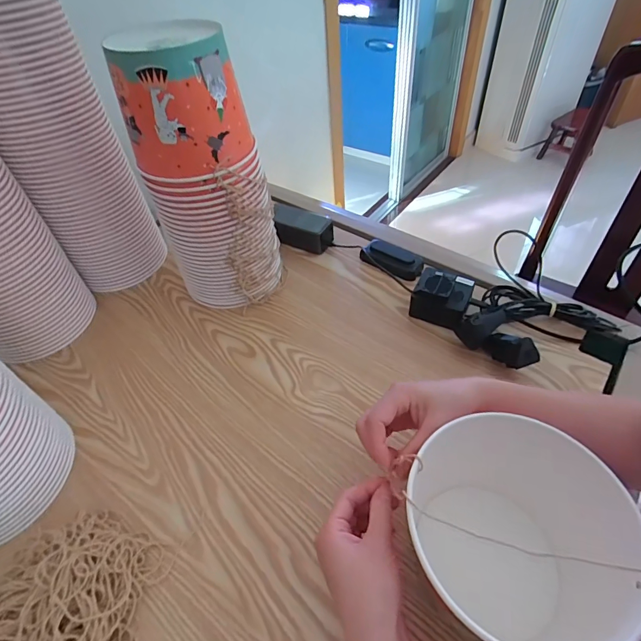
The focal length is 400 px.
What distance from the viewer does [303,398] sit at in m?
0.53

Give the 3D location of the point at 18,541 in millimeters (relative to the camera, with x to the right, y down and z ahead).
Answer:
(-320, 233, 432)

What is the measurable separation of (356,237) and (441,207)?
157.2 centimetres

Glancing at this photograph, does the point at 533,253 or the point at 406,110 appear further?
the point at 406,110

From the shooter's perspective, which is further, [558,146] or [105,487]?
[558,146]

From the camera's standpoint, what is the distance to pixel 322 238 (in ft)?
2.30

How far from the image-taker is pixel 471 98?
237.1 centimetres

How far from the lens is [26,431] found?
431 mm

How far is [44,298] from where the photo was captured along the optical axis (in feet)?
1.86

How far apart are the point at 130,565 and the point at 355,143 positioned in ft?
8.09

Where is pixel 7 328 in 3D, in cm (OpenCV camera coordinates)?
(-43.7, 0.9, 55.2)

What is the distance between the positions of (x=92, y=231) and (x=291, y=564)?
0.55 meters

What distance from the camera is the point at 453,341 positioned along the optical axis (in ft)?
1.88

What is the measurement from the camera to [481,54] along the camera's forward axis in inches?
88.13

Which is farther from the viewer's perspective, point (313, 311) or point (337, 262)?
point (337, 262)

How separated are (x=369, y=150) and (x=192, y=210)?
7.282 ft

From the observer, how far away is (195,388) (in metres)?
0.55

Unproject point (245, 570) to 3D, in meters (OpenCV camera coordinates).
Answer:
(-0.074, 0.246, 0.405)

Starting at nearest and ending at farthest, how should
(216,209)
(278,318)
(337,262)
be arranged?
(216,209), (278,318), (337,262)

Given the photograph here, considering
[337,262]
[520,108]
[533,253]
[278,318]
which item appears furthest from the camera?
[520,108]

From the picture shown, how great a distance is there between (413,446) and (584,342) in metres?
0.35

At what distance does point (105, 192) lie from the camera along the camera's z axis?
0.59 m

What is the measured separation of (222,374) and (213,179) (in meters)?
0.26
